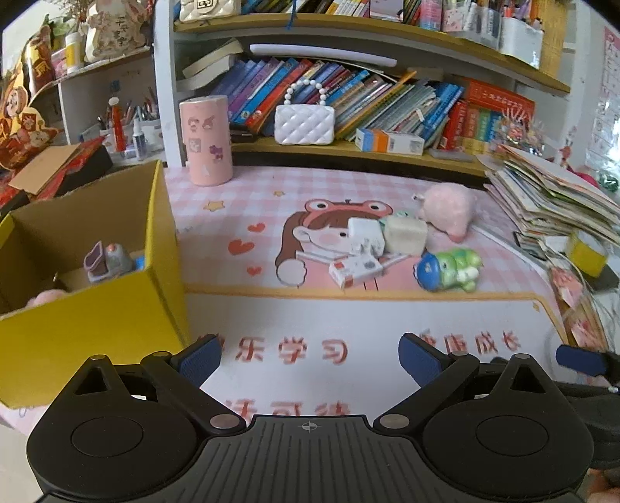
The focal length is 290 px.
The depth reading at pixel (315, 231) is 40 cm.
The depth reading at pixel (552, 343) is 25 cm.
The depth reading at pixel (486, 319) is 28 cm.
